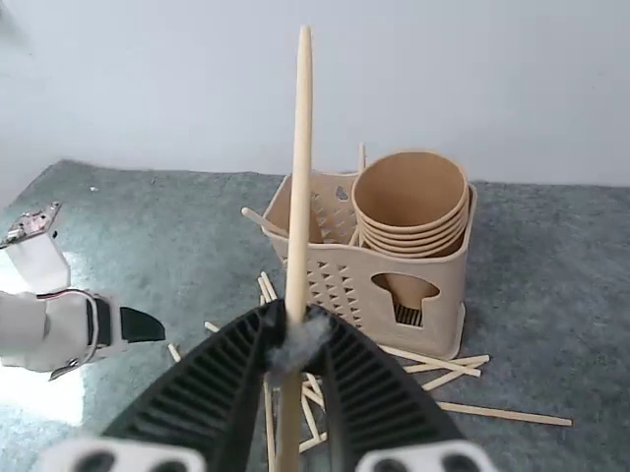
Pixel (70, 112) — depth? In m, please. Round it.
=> It's 0.63 m away.
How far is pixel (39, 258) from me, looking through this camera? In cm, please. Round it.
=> About 36 cm.
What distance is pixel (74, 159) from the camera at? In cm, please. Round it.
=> Roughly 70 cm from the viewpoint.
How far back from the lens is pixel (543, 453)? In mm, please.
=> 333 mm, roughly.
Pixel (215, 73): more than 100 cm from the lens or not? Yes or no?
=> no
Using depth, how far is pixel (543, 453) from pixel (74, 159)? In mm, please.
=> About 730 mm.
